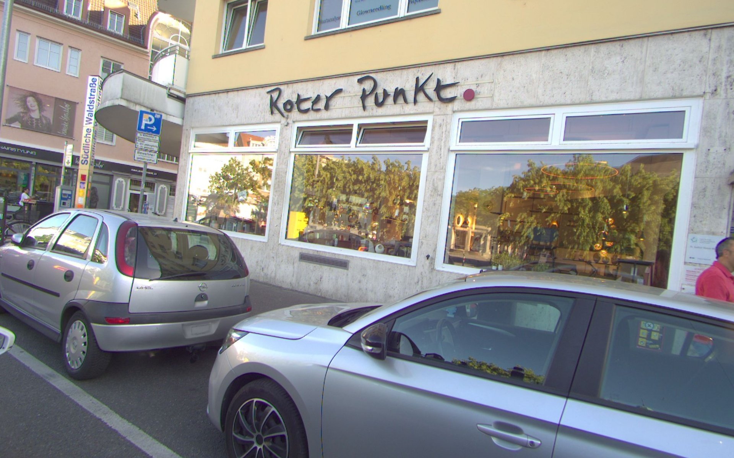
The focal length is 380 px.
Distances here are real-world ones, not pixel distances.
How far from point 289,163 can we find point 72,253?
501 centimetres

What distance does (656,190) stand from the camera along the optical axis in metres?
8.38

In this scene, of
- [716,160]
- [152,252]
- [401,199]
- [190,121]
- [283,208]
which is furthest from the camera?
[401,199]

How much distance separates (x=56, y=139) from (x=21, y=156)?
193cm

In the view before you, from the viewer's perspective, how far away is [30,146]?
21258 mm

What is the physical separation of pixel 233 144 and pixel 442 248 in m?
5.85

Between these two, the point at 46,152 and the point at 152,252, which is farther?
the point at 46,152

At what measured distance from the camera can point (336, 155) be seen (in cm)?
782

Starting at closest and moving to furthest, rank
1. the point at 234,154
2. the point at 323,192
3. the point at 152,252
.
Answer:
the point at 152,252, the point at 234,154, the point at 323,192

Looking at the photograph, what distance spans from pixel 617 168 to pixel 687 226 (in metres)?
1.70

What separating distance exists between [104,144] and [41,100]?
141 inches

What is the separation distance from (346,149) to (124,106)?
5.83 meters

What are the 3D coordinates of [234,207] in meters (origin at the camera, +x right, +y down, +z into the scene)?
(-3.41, -0.77, 9.57)

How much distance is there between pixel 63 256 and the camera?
11.8 feet

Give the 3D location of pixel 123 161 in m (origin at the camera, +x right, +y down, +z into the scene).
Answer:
(-15.66, -4.78, 24.09)

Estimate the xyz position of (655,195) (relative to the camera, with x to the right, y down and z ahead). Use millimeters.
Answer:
(6377, -923, 8379)

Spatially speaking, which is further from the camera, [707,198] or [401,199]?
[401,199]

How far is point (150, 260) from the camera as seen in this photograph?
3.60m

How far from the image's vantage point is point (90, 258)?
3351 mm

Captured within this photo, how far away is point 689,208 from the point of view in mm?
4798

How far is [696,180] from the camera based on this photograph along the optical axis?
4.73m

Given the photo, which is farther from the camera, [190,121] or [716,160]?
[190,121]

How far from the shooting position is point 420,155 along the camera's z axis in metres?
6.69
